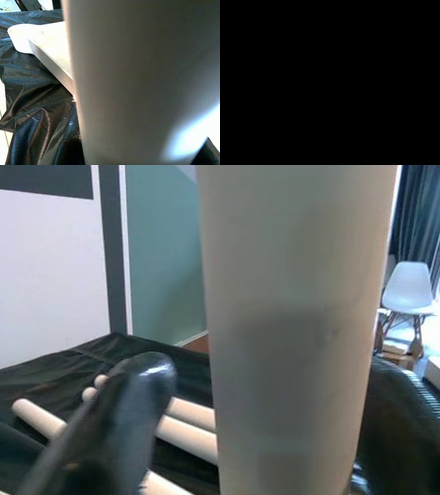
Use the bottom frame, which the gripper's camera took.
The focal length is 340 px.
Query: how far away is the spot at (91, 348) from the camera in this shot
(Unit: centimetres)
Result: 75.1
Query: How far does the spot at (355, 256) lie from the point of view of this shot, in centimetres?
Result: 5.8
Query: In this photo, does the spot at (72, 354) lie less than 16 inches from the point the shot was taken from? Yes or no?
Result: No
